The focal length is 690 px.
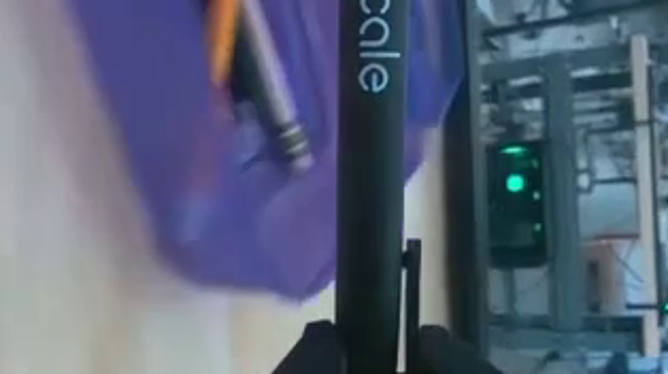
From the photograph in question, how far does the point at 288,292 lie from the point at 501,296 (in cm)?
309.9

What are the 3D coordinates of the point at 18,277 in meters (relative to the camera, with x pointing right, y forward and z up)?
(-0.071, 0.150, -0.020)

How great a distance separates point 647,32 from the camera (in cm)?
287.5

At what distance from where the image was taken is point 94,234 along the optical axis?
171mm

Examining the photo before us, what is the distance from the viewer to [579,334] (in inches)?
114.42

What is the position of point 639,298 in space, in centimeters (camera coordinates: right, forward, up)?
(119.6, 272.8, -44.2)

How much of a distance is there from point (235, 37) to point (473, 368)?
0.536ft

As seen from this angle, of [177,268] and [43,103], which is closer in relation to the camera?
[43,103]

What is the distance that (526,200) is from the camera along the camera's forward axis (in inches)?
106.12

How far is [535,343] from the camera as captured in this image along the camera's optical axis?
3.013 metres

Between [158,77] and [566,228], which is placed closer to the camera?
[158,77]

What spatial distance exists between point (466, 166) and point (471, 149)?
0.035ft

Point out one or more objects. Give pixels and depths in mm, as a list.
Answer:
- black pen (371,124): 93 mm
- purple supply box (260,166): 236 mm

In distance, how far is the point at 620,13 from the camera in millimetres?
2955

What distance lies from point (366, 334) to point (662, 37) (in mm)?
3093

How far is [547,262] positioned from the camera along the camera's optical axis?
2.706 meters

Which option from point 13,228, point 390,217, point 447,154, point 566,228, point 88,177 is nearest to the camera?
point 390,217

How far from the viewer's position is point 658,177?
275.7 centimetres
